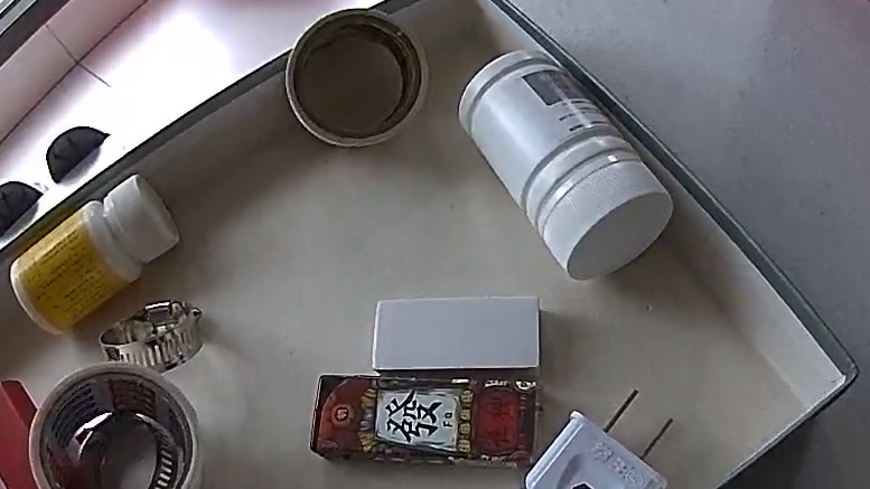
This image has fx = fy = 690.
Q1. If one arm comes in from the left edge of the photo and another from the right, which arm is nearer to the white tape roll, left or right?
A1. left

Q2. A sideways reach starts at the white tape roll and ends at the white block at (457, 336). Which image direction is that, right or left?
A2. right

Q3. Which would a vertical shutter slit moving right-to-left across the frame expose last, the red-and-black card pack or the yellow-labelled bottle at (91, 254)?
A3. the yellow-labelled bottle

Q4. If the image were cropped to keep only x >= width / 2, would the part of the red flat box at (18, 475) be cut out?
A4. yes

